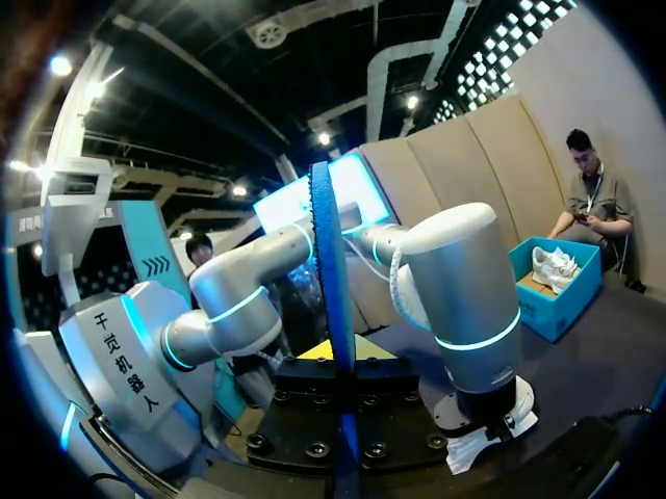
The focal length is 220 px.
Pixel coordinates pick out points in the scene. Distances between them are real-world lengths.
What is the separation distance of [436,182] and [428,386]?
2153 mm

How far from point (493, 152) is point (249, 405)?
4117 mm

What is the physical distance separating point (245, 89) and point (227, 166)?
192.6 centimetres

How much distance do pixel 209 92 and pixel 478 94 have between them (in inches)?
200.12

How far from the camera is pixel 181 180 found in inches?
135.48

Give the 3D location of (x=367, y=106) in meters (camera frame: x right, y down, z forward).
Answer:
(0.428, -3.236, 3.941)

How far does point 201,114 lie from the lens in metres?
2.474

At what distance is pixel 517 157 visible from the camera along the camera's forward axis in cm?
176.5

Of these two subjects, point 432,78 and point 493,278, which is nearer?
point 493,278

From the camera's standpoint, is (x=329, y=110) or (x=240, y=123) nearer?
(x=240, y=123)

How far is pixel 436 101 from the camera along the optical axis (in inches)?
153.74

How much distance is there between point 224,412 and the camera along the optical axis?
5.355 feet

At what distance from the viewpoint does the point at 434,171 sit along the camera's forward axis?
214.0 centimetres

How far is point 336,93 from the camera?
363.2 centimetres

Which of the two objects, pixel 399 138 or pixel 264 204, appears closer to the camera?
pixel 264 204

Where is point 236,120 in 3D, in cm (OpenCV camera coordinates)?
(-210.2, -256.5, 316.1)

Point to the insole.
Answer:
(328, 301)

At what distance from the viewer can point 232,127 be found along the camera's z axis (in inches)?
127.43
